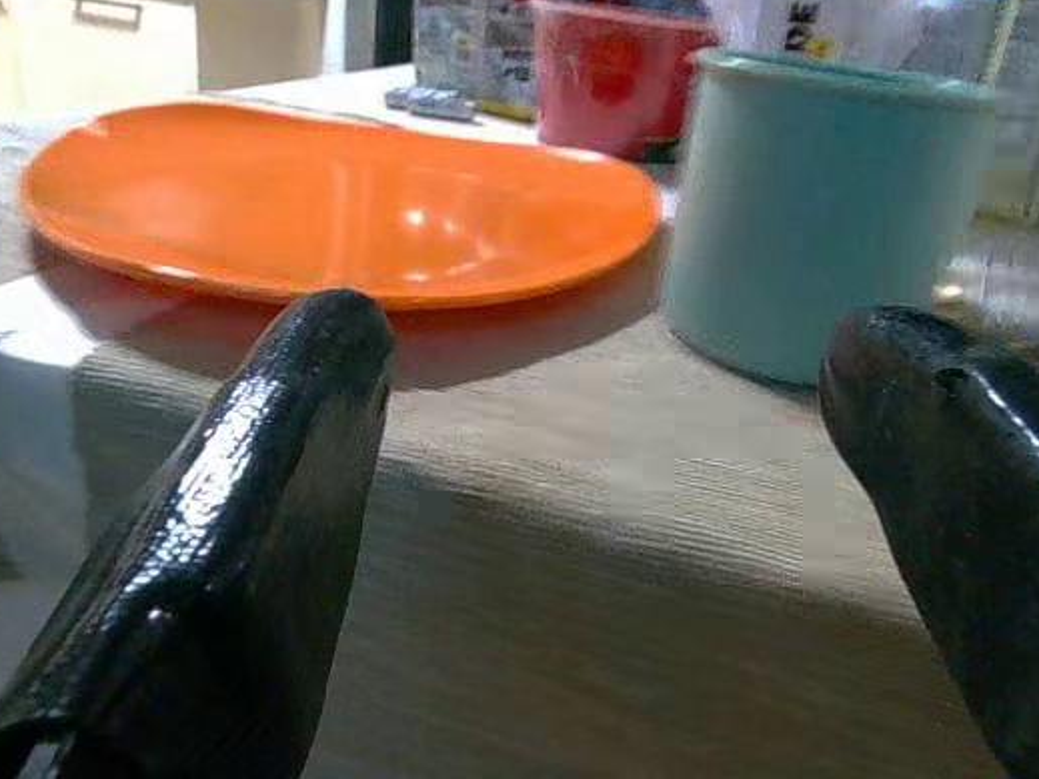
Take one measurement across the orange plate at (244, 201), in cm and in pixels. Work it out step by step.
Real size ≈ 20.3 cm
Edges: (25, 172), (634, 254)
Apparent size = √((634 − 25)² + (254 − 172)²) = 614 px
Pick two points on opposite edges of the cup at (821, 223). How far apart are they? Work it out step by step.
Real size ≈ 7.4 cm
Edges: (679, 204), (955, 242)
Apparent size = √((955 − 679)² + (242 − 204)²) = 279 px
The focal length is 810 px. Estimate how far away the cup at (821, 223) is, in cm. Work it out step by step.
Distance = focal length × real size ÷ apparent size = 810 × 7.4 ÷ 279 = 21.5 cm
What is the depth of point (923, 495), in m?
0.080
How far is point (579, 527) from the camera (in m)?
0.152
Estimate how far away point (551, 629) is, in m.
0.162
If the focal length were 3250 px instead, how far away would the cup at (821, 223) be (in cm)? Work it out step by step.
Distance = focal length × real size ÷ apparent size = 3250 × 7.4 ÷ 279 = 86.2 cm
